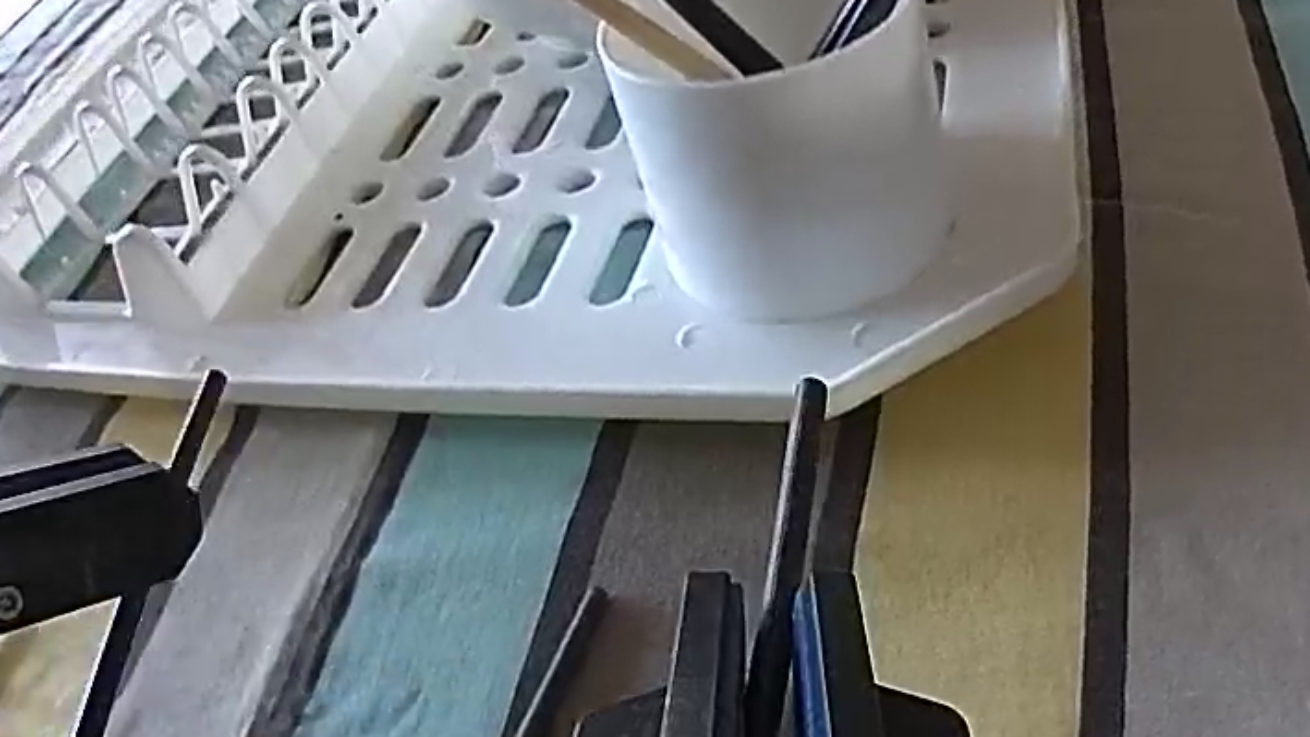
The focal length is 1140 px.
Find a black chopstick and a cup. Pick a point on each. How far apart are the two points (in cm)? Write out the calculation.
Black chopstick: at (706, 13), depth ~ 24.1 cm
Cup: at (799, 189), depth ~ 22.0 cm
Offset across the image ~ 4.5 cm
Depth offset = 24.1 - 22.0 = 2.1 cm
Total distance = sqrt(offset across the image**2 + depth offset**2) = sqrt(4.5**2 + 2.1**2) = 5.0 cm
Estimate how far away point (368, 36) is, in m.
0.362
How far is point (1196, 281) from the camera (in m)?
0.247
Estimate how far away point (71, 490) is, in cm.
14.4
